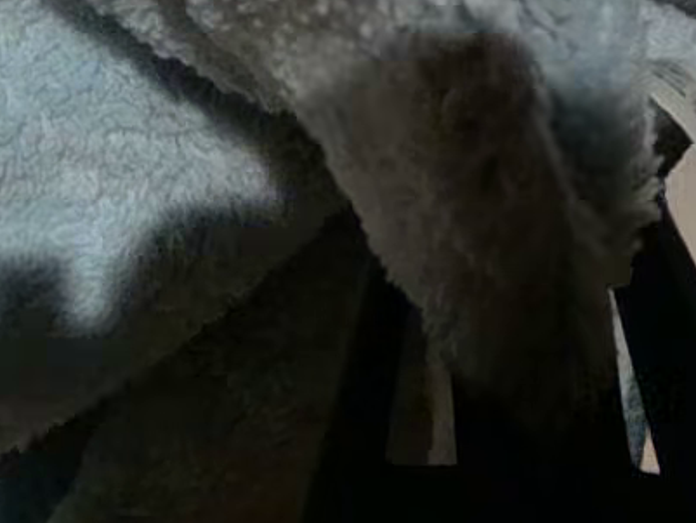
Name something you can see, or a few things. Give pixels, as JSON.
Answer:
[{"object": "cloth", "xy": [129, 54]}]

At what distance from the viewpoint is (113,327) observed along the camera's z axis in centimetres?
15.2

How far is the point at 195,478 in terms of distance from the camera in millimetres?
154

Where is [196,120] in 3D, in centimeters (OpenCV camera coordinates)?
(-1.9, -1.8, 14.0)

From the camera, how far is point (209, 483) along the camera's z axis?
0.153 metres

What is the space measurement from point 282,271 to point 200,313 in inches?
0.47

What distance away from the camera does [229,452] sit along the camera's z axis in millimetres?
153

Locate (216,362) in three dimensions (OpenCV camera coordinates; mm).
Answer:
(-18, 14, 157)

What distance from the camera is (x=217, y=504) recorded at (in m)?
0.153

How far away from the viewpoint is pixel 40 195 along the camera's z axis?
0.478 feet

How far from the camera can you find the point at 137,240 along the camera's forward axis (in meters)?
0.147

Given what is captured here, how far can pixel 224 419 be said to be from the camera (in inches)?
6.07
